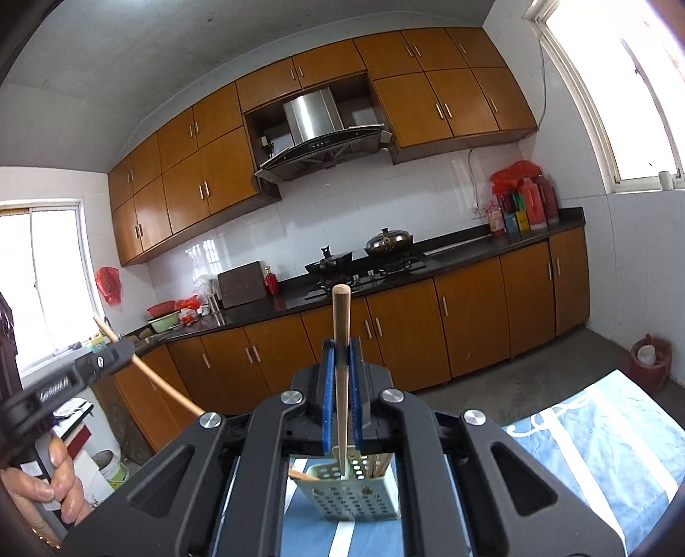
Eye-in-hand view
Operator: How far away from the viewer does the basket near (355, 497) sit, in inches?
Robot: ~10.5 inches.
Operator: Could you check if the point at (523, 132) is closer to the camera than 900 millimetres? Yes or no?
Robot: No.
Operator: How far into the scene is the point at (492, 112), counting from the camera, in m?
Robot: ~1.281 metres.
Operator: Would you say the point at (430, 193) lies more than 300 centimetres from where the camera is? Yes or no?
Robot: No.
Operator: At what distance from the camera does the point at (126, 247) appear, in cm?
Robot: ~174.9 centimetres.
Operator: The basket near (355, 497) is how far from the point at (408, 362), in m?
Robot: ~1.223 metres.
